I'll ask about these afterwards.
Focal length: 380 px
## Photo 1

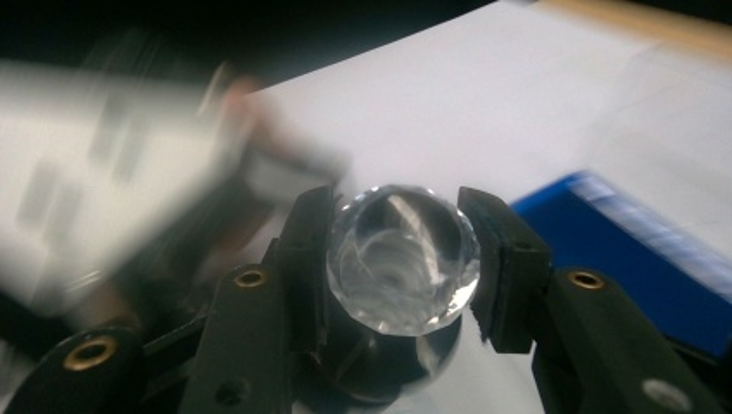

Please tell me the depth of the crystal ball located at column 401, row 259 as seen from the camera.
0.088 metres.
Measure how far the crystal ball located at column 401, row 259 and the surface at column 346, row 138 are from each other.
0.292 metres.
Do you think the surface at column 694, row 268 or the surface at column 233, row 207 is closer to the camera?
The surface at column 233, row 207.
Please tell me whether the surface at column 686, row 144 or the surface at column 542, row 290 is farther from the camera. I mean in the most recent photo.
The surface at column 686, row 144.
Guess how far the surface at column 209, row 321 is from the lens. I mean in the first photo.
0.061 metres.
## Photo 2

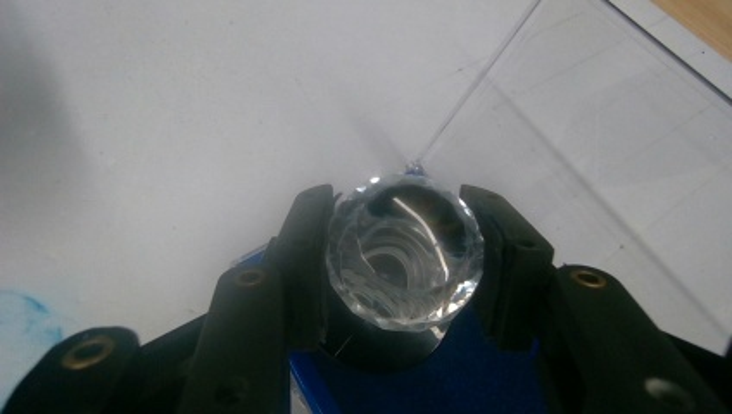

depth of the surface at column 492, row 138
0.190 metres.
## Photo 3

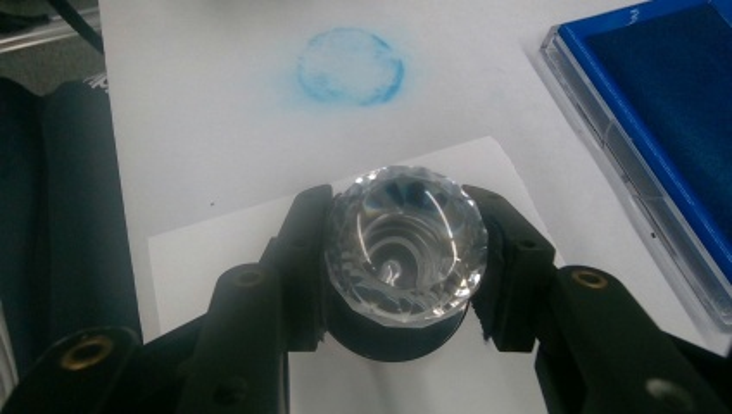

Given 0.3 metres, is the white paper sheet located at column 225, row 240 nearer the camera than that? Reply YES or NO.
YES.
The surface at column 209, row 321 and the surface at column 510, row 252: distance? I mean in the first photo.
0.057 metres.
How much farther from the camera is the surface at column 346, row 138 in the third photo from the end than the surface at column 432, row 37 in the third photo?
0.189 metres.
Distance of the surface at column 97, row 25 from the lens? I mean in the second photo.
0.202 metres.
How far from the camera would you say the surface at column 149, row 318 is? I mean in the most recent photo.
0.132 metres.
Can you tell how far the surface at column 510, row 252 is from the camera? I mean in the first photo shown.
0.075 metres.
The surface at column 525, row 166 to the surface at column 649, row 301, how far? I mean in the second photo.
0.078 metres.
